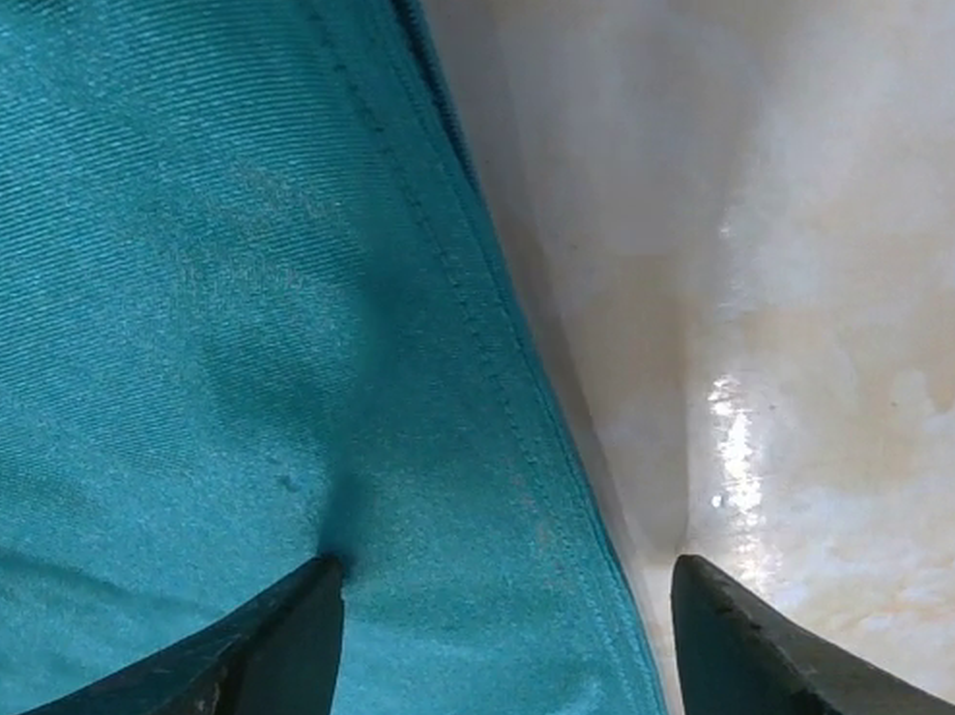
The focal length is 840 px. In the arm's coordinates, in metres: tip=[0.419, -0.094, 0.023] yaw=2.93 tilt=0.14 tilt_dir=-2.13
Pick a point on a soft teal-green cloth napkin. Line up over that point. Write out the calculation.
Soft teal-green cloth napkin: at (120, 354)
Where the gripper would land: (506, 567)
Error right in the image ≈ -0.052 m
Error up in the image ≈ 0.048 m
Image right, in the arm's axes = (cos(yaw), sin(yaw)) = (cos(2.93), sin(2.93)) = (-0.978, 0.210)
Image up, in the arm's axes = (-sin(yaw), cos(yaw)) = (-0.210, -0.978)
Move = error right × image right + error up × image up = -0.052 × (-0.978, 0.210) + 0.048 × (-0.210, -0.978) = (0.041, -0.058) m
Target = tip + move = (0.419, -0.094) + (0.041, -0.058) = (0.460, -0.152) m
Distance to move = √(0.041² + (-0.058)²) = 0.071 m
Already lined up (within 0.02 m)? 0.071 ≥ 0.02, so no
